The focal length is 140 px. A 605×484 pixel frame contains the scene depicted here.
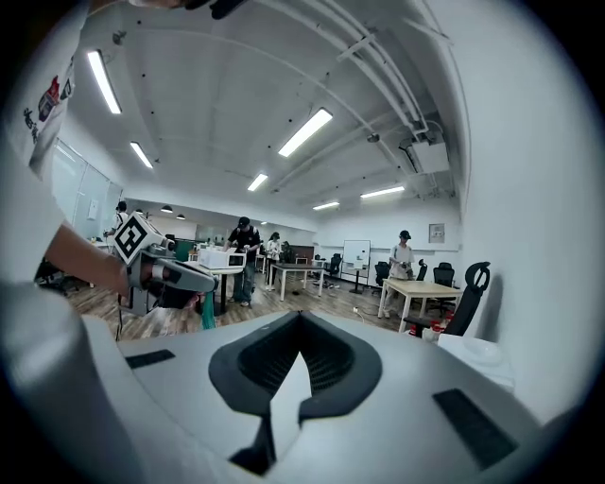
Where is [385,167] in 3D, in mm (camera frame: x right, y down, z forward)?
(2261, -1965, 3237)

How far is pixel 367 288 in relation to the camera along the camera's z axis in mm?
4764

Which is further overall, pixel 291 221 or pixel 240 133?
pixel 291 221

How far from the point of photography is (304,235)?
724.0 centimetres

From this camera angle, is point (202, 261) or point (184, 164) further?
point (184, 164)

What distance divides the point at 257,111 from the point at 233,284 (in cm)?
442.2

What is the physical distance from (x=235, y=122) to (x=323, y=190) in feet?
12.034

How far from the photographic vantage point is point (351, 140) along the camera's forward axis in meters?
2.597

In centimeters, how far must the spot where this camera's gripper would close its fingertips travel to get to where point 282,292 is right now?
323.1

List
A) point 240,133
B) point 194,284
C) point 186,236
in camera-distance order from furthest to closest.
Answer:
point 186,236 → point 240,133 → point 194,284

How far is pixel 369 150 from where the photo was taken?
9.174 ft

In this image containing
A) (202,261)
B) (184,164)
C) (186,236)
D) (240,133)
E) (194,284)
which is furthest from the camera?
(186,236)

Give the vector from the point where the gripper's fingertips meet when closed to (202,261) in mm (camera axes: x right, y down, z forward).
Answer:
(-1477, 250, 1821)

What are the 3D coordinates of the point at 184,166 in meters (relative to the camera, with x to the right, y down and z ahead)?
(-4.167, -2.701, 3.988)

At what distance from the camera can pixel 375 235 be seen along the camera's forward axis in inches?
193.99

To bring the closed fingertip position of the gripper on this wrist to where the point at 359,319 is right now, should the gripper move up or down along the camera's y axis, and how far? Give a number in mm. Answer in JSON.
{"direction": "down", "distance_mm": 1413}

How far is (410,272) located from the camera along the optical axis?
2.357 metres

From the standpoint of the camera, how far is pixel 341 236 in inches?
245.82

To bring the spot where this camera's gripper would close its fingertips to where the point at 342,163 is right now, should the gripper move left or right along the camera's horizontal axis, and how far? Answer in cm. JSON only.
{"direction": "right", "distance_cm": 113.9}

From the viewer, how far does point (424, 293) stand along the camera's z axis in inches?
58.00

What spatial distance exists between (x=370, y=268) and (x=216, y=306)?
4.975m

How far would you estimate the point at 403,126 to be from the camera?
1.704 meters

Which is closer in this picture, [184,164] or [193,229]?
[184,164]

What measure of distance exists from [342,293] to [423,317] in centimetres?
228.9

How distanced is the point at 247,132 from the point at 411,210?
17.297 feet

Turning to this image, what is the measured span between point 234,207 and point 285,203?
7.183 ft

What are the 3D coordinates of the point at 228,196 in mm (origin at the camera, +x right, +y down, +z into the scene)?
(-2744, -1733, 4996)
